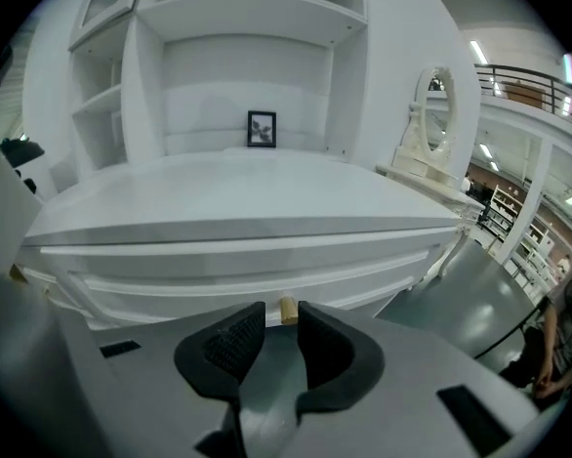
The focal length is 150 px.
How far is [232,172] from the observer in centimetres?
18.3

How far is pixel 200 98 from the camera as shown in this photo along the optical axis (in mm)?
425

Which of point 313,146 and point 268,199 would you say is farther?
point 313,146

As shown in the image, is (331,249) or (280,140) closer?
(331,249)

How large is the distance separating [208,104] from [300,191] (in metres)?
0.642

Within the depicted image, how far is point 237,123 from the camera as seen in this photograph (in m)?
0.518

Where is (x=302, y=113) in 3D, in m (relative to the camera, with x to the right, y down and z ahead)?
(0.073, -0.497, 0.546)

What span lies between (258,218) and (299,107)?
26.79 inches

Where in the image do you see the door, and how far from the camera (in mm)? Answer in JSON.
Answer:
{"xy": [260, 266], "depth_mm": 110}

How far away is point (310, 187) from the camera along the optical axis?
0.156m

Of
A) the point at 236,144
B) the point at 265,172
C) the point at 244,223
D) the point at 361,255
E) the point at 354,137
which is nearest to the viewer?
the point at 244,223

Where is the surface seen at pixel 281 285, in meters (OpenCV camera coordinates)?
(-0.003, 0.048, 0.121)

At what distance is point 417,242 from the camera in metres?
0.144

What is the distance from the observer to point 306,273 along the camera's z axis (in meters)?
0.126

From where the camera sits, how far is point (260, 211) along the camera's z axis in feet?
0.309

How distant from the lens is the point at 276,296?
119mm

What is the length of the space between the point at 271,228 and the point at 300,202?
44mm
